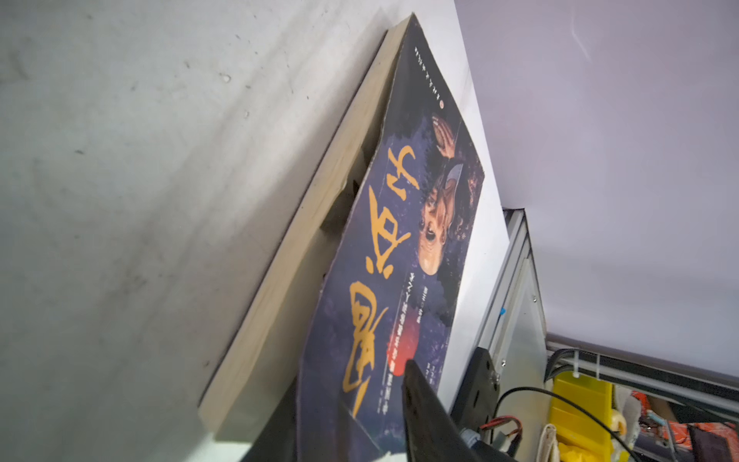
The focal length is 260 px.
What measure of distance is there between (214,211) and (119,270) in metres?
0.031

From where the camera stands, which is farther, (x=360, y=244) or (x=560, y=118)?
(x=560, y=118)

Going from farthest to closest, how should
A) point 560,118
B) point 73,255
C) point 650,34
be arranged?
point 560,118 → point 650,34 → point 73,255

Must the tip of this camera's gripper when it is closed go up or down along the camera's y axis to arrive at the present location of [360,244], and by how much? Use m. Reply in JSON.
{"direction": "up", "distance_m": 0.044}

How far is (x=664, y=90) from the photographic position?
0.246 m

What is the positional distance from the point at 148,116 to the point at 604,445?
0.697 meters

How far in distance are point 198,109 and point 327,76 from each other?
0.066 meters

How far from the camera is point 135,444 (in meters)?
0.079

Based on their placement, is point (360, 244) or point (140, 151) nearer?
point (140, 151)

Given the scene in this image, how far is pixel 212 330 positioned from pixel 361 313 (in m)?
0.057

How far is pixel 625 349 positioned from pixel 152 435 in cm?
65.4

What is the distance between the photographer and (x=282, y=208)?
11.5 cm

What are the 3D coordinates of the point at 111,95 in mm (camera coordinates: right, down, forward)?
(-74, -36, 76)

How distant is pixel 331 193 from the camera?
0.358 feet

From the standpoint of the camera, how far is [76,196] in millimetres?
71

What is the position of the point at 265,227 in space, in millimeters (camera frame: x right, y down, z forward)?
(-41, 0, 109)

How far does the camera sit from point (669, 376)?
39.1cm

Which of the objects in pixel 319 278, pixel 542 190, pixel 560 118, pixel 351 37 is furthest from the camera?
pixel 542 190

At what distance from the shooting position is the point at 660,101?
0.252 meters

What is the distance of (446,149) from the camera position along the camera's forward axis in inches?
7.17

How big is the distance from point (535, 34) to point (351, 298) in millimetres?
324

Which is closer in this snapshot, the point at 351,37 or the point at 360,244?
the point at 360,244

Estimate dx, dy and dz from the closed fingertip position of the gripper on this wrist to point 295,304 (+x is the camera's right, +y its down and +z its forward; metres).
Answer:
(-0.024, -0.024, 0.002)

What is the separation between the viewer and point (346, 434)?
0.310 feet

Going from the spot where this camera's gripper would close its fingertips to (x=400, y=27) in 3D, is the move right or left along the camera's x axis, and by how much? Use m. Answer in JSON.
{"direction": "right", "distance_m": 0.023}

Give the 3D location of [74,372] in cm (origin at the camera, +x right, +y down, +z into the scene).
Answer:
(-7.9, 3.7, 7.1)

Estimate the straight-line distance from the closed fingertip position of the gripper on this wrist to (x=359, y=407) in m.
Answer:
0.019
